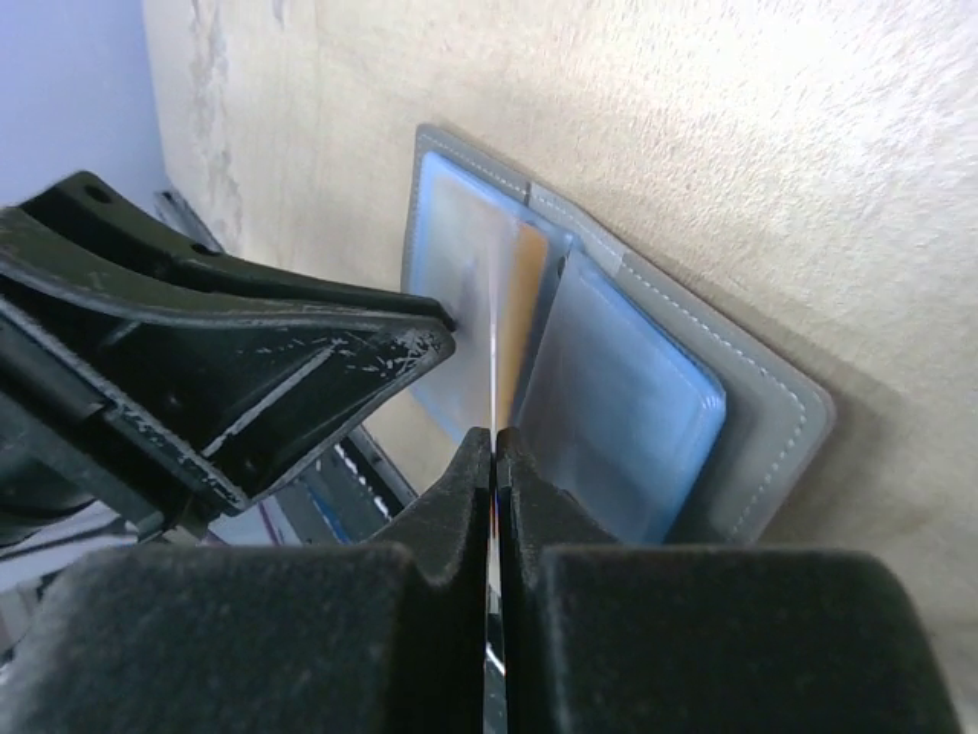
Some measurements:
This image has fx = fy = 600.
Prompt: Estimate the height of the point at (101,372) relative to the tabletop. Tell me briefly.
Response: Measured up from the tabletop, the point at (101,372) is at 11.0 centimetres.

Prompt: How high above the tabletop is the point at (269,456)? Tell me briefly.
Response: Relative to the tabletop, the height of the point at (269,456) is 7.2 centimetres.

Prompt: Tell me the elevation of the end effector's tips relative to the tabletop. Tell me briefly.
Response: The fingertips are 3.5 centimetres off the tabletop.

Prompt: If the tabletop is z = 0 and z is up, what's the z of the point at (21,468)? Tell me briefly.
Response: Relative to the tabletop, the height of the point at (21,468) is 13.3 centimetres.

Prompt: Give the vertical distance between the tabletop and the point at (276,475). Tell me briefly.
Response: The point at (276,475) is 7.1 centimetres above the tabletop.

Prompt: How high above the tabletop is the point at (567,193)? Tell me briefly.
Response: The point at (567,193) is 0.0 centimetres above the tabletop.

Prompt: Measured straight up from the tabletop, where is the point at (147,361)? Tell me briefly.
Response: Relative to the tabletop, the height of the point at (147,361) is 9.8 centimetres.

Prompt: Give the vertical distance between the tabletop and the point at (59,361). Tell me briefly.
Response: Relative to the tabletop, the height of the point at (59,361) is 11.8 centimetres.

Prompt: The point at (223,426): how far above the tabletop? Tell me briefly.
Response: Relative to the tabletop, the height of the point at (223,426) is 8.3 centimetres.

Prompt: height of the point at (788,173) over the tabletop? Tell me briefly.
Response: The point at (788,173) is 0.0 centimetres above the tabletop.

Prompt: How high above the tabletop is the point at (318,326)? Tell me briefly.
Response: Measured up from the tabletop, the point at (318,326) is at 5.6 centimetres.

